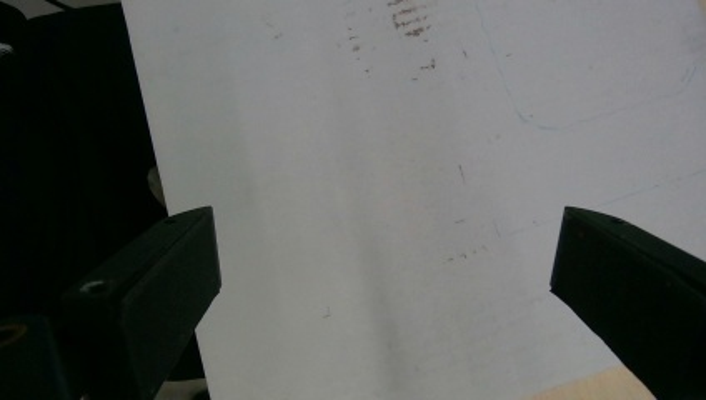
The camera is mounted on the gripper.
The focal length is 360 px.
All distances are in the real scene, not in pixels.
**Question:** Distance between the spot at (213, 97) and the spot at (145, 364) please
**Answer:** ~278 millimetres

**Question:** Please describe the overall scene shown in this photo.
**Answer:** The photo shows a pale, mostly bare surface with scattered brown marks and faint blue lines. Two dark gripper jaws reach in from the left and right sides. A very dark area lies along the left, and a bit of light wood-coloured surface shows at the lower right.

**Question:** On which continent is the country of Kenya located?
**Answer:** Kenya is located in Africa.

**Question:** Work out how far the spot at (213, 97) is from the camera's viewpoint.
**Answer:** ~303 millimetres

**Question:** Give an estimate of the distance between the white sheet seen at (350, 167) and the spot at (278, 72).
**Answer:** ~103 millimetres

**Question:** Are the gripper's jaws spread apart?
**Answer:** Yes, they are apart.

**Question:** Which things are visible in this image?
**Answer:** A pale, marked sheet-like surface, two dark gripper jaws, a dark area on the left and a bit of light wood-coloured surface are visible.

